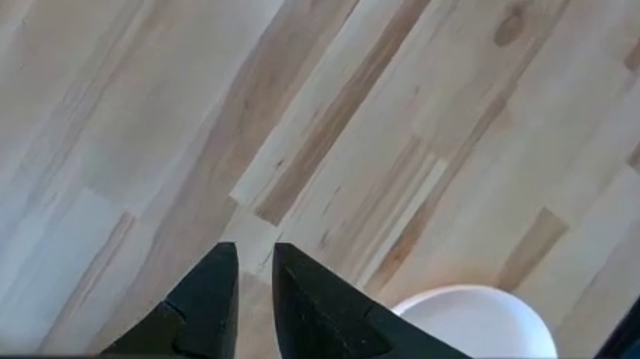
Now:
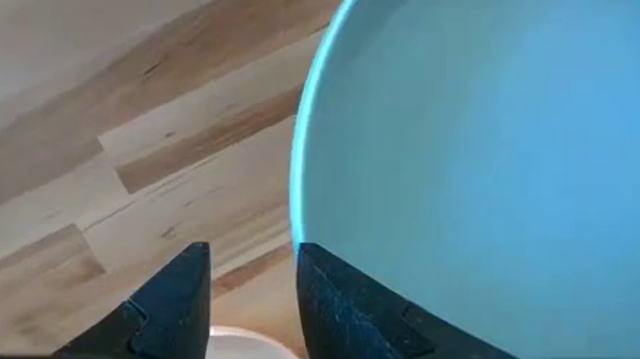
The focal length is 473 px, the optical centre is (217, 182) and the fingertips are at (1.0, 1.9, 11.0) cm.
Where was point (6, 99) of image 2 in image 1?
[151, 203]
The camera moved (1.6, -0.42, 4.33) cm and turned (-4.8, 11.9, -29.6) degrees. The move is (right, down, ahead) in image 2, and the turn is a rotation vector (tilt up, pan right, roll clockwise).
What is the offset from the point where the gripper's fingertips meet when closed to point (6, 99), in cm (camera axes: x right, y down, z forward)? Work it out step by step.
Match in image 1: (151, 203)
Lens distortion: small
With the camera's turn undone = (151, 203) rotated by (4.8, -11.9, 29.6) degrees = (59, 102)
Shift in x = 59 - 6 = 53 px
Pixels from centre = 59 - 217 = -158 px
Depth = (focal length × move right - pixels from centre × move ahead) / shift = (473 × 1.6 - (-158) × 4.33) / 53 = (756.8 - (-684.14)) / 53 = 1440.94 / 53 = 27.2 cm
Right of the camera = (x - centre x) × depth / focal length = (6 - 217) × 27.2 / 473 = -12.1 cm
Down from the camera = (y - centre y) × depth / focal length = (99 - 182) × 27.2 / 473 = -4.8 cm
Offset = (right, down, depth) - fingertips = (-12.1, -4.8, 27.2) - (1.0, 1.9, 11.0) = (-13.1, -6.7, 16.2) cm
Would closing now pinch that exact spot? no
